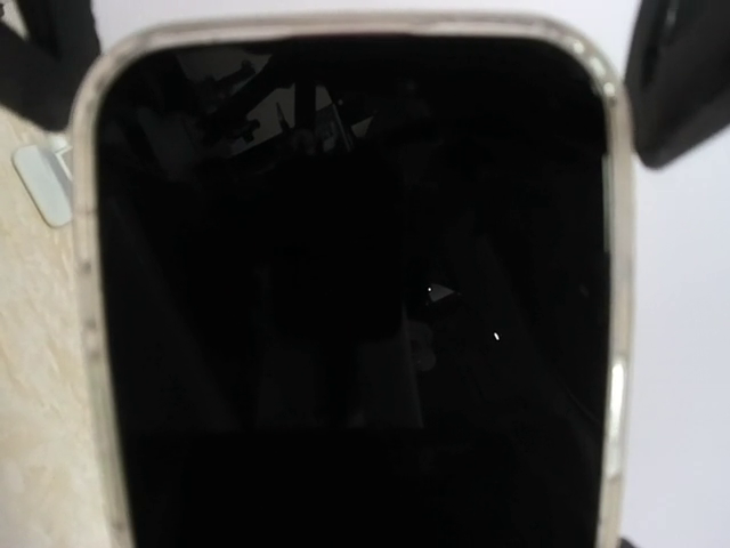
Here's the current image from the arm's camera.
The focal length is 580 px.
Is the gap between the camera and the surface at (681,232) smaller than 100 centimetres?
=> Yes.
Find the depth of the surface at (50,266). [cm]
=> 38.6 centimetres.
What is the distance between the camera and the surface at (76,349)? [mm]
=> 374 millimetres.
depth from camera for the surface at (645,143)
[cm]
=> 7.6 centimetres.
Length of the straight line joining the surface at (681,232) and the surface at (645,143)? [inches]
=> 25.9 inches.
